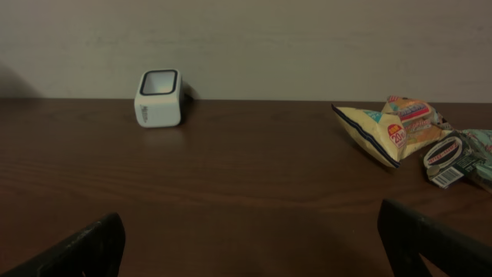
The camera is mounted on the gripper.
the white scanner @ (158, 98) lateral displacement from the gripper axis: left by 16.7 cm
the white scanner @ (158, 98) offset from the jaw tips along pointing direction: 39.7 cm
